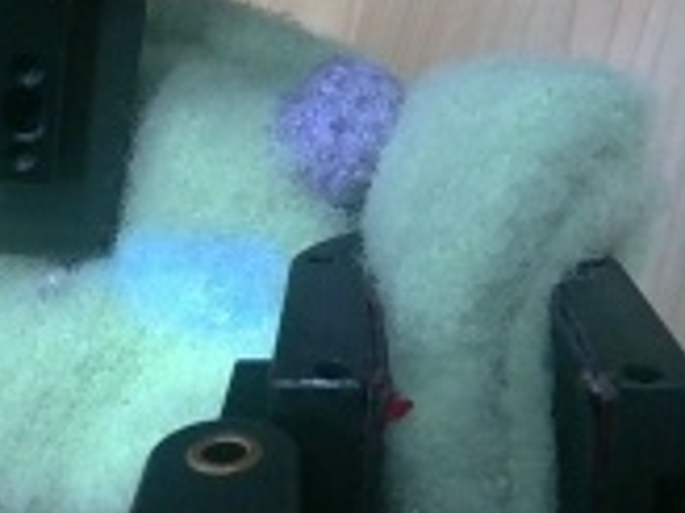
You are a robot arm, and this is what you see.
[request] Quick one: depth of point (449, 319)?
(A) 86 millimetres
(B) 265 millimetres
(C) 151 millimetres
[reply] (A)
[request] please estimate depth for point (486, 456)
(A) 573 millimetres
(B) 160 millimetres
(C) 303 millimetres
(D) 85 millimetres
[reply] (D)
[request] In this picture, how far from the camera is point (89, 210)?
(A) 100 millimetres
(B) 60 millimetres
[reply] (A)
